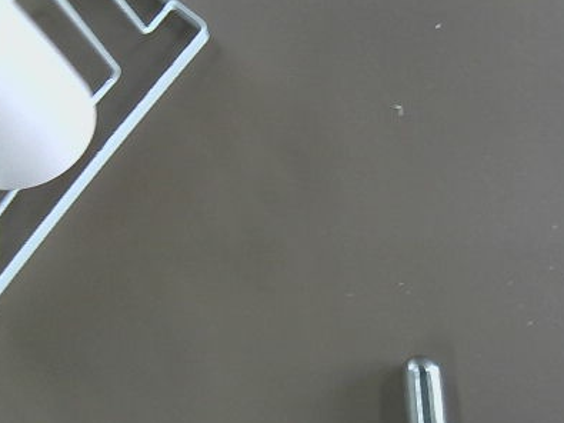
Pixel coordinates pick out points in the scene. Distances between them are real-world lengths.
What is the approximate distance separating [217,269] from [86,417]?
114mm

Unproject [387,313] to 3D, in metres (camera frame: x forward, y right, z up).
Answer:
(0.400, 0.064, -0.062)

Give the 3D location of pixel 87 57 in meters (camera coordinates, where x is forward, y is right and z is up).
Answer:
(0.426, -0.119, 0.095)

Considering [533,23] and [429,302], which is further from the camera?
[533,23]

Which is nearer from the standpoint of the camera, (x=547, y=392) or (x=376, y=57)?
(x=547, y=392)

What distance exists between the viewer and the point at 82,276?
40.6 cm

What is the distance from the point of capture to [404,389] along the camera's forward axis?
39.1cm

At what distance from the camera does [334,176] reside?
0.41 metres

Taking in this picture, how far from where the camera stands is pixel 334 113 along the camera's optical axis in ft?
1.39

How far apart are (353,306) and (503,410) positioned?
0.11m

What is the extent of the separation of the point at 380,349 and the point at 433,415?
49 millimetres

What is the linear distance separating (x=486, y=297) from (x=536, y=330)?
0.121ft

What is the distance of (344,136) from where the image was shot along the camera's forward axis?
0.42 meters

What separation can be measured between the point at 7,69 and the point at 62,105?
0.04 m

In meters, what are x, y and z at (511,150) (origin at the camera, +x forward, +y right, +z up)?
(0.418, 0.147, 0.039)

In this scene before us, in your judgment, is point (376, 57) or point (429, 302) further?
point (376, 57)

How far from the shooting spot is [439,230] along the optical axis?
0.41m

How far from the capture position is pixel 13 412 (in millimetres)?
392

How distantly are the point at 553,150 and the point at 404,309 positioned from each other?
0.14 meters

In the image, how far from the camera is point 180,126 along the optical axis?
422mm

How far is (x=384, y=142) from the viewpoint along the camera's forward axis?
1.376ft
